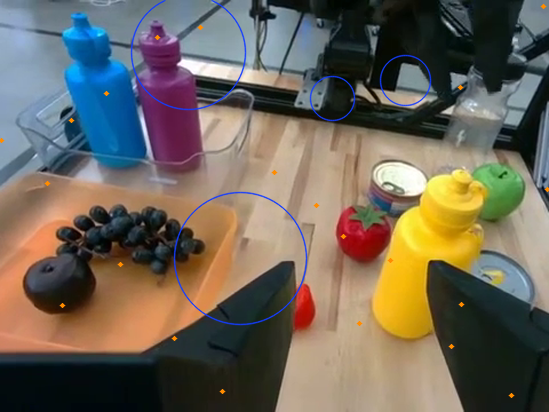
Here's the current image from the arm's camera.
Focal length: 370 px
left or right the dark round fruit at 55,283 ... left
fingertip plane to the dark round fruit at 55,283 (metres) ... 0.198
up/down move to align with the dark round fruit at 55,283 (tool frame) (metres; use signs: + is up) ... -0.125
